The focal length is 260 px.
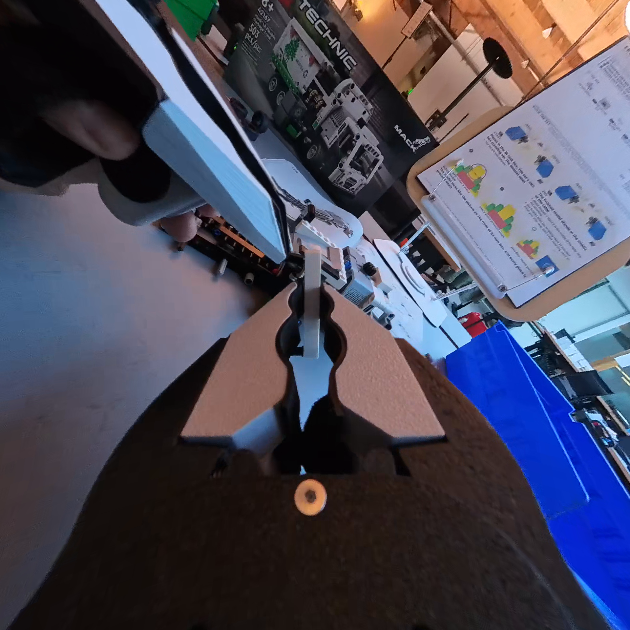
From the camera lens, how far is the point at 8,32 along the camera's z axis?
0.231 feet

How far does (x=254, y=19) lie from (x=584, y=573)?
2.890 feet

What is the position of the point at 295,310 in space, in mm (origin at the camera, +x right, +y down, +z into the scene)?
(-9, -2, 119)

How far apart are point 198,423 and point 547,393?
0.577 meters

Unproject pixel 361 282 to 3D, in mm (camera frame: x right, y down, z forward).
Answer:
(41, -29, 231)

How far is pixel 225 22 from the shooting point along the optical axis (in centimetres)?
133.6

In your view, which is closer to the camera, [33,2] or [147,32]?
[33,2]

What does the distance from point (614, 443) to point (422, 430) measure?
322.2cm

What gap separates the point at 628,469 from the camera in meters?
2.258

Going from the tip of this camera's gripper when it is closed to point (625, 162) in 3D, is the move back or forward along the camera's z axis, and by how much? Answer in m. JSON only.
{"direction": "forward", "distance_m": 0.288}

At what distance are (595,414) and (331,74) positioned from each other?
3.160 meters

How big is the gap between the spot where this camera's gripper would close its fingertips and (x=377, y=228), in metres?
0.556

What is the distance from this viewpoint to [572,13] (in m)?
3.358

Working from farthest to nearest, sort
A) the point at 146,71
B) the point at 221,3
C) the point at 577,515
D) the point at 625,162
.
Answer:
the point at 221,3, the point at 625,162, the point at 577,515, the point at 146,71

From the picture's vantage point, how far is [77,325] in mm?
131

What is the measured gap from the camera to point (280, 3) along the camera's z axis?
409 mm

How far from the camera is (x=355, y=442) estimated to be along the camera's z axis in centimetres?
7.1

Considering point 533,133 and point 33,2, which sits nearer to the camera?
point 33,2

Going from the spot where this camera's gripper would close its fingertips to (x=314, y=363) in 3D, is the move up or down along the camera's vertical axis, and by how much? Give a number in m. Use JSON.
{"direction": "down", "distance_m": 0.058}

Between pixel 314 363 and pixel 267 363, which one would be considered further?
pixel 314 363

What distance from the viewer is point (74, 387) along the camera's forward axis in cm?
11.8

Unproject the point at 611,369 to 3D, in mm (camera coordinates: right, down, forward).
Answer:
(5157, 945, 4598)

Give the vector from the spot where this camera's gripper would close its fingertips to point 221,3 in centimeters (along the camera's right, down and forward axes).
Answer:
(-46.0, -152.5, 115.3)

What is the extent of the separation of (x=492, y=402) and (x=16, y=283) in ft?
1.393

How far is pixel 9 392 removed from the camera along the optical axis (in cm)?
10.4

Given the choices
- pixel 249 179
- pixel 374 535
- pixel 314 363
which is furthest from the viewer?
pixel 314 363

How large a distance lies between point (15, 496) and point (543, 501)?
32.6 cm
